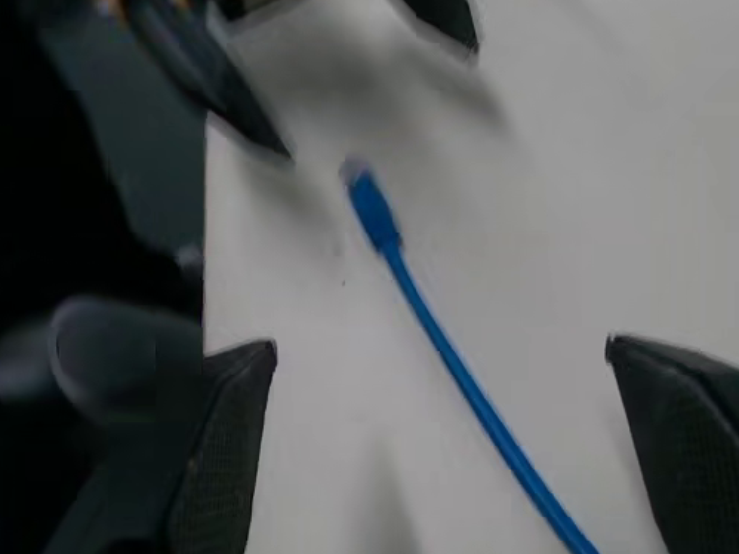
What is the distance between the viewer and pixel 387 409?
0.16 metres

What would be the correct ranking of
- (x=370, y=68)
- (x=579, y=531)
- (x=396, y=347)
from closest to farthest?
(x=579, y=531) → (x=396, y=347) → (x=370, y=68)

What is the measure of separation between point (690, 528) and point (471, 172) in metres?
0.16

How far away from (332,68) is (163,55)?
0.10 meters

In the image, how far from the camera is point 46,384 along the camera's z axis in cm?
35.2

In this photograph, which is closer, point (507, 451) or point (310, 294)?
point (507, 451)

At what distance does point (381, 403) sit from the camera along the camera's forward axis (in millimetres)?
166

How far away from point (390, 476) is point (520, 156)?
12.5 cm

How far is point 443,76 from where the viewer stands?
0.820 feet

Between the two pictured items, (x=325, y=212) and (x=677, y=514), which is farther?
(x=325, y=212)

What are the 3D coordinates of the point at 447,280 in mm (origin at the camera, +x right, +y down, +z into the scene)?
(25, 1, 187)

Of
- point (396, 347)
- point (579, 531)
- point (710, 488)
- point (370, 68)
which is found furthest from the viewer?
point (370, 68)

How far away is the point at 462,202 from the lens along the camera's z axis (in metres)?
0.21

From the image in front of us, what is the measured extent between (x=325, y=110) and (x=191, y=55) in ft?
0.26

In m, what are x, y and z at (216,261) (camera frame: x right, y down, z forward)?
(-0.055, -0.005, 0.215)

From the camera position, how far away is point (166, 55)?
7.24 inches

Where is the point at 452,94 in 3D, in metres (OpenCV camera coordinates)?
(0.034, -0.075, 0.242)

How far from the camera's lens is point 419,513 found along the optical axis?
5.71 inches

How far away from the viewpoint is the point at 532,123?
223mm

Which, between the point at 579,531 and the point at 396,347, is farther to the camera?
the point at 396,347

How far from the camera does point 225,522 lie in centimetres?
7.3

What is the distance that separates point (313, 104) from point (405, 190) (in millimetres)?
68

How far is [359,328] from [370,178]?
0.206 feet
